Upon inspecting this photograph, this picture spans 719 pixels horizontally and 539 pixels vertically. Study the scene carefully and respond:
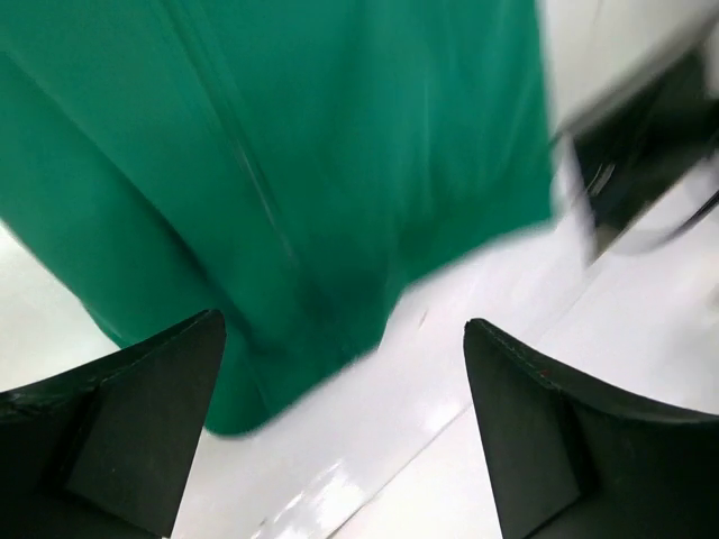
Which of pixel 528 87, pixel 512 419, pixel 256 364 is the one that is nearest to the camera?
pixel 512 419

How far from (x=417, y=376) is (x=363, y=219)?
0.13m

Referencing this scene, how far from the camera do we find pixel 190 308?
224 mm

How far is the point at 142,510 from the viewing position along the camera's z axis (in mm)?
96

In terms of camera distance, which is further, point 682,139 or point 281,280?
point 682,139

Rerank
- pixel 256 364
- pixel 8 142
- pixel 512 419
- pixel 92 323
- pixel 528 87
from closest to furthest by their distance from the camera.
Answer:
pixel 512 419 < pixel 8 142 < pixel 92 323 < pixel 256 364 < pixel 528 87

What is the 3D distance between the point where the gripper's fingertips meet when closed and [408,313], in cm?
16.0

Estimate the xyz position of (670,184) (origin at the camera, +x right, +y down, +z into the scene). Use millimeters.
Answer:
(276, -81, 389)

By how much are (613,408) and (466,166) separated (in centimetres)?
24.9

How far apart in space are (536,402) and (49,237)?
0.20m

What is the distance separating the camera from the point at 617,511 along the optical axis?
6.4 centimetres

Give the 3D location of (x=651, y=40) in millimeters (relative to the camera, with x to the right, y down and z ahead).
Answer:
(246, -199, 369)

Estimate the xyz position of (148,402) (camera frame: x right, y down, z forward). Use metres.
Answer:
(-0.047, 0.029, 0.099)

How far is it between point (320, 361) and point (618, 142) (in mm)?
291

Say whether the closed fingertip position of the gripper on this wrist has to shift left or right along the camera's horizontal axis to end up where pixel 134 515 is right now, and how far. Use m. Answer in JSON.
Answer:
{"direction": "left", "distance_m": 0.042}

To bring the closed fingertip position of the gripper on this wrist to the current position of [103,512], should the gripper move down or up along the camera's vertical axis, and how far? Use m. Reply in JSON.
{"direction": "down", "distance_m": 0.028}

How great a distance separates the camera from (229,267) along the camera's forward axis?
8.97 inches

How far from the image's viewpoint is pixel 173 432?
0.369ft

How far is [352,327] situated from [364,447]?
3.77 inches

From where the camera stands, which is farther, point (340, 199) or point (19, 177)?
point (340, 199)

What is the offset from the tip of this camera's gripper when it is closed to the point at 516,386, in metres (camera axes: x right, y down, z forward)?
(0.041, 0.008, -0.050)

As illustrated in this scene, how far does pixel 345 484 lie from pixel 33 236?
24.5 cm

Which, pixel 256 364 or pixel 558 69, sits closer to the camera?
pixel 256 364

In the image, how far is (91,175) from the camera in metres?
0.19

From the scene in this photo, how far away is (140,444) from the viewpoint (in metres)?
0.10

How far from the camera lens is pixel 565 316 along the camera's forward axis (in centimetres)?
39.5

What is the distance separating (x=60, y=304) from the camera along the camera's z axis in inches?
8.29
